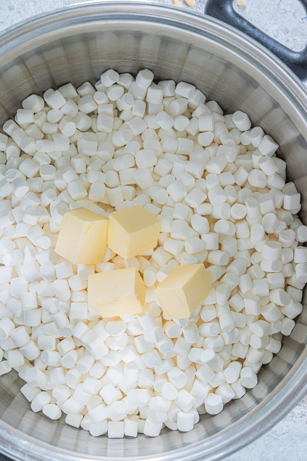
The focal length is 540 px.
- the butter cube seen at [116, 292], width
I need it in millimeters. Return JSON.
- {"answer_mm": 38}
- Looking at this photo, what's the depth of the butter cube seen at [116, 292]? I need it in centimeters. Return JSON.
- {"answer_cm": 35.6}
